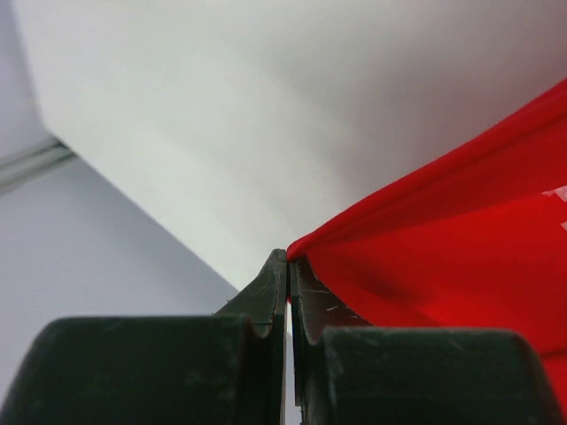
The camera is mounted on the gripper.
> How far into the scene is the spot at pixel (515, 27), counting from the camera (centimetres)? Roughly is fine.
approximately 14 cm
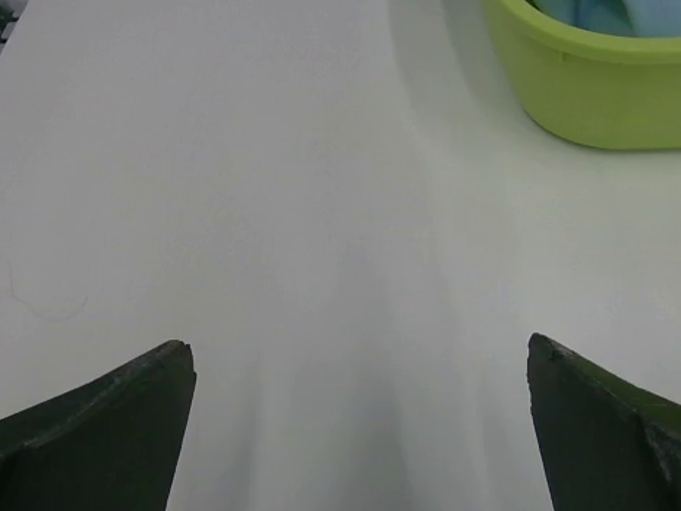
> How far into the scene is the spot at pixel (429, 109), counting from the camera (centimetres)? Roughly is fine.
approximately 33 cm
